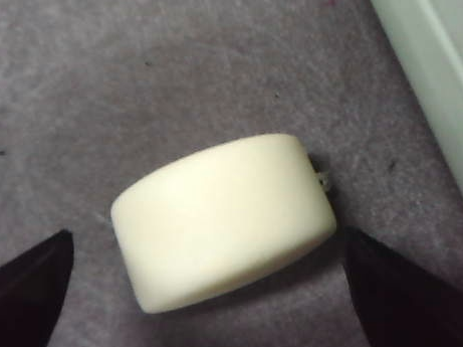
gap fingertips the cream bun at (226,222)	1 cm
